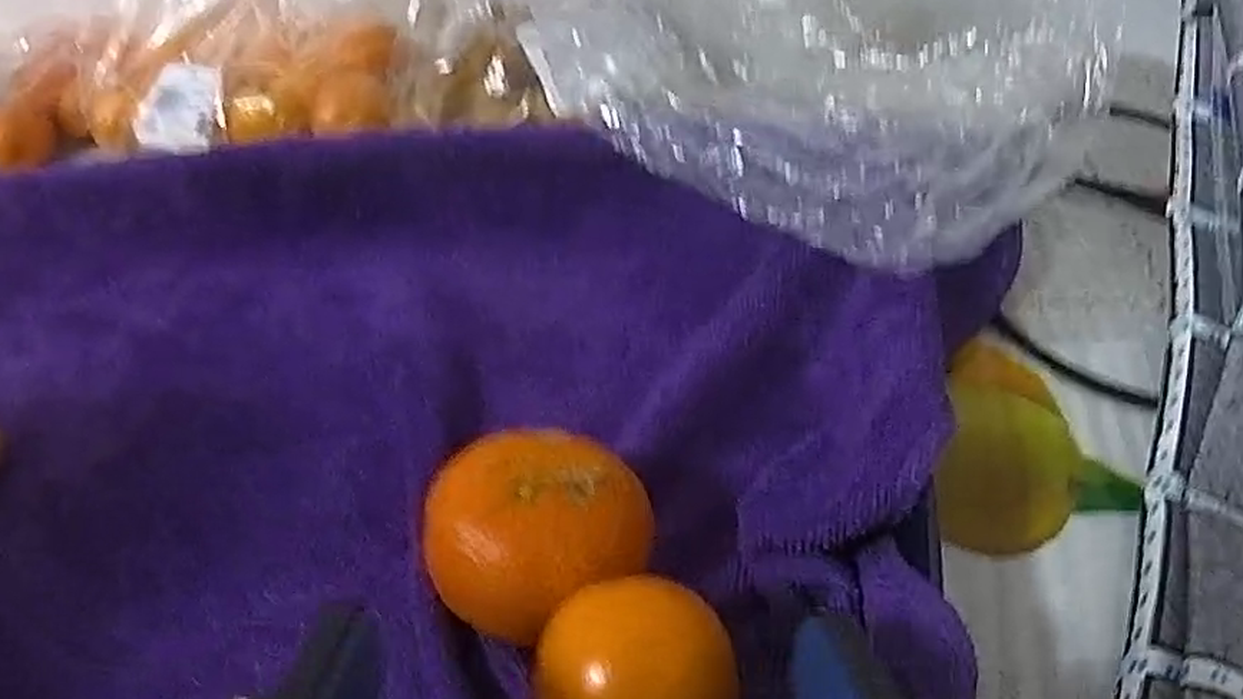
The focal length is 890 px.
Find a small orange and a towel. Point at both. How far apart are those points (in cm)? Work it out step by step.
Small orange: pixel (535, 519), depth: about 15.1 cm
Towel: pixel (231, 363), depth: about 23.6 cm
Gap in the image plane: about 9.7 cm
Depth gap = 23.6 - 15.1 = 8.5 cm
Total distance = sqrt(gap in the image plane^2 + depth gap^2) = sqrt(9.7^2 + 8.5^2) = 12.9 cm
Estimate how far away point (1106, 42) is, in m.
0.178
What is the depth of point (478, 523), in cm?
15.2
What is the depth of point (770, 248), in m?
0.202
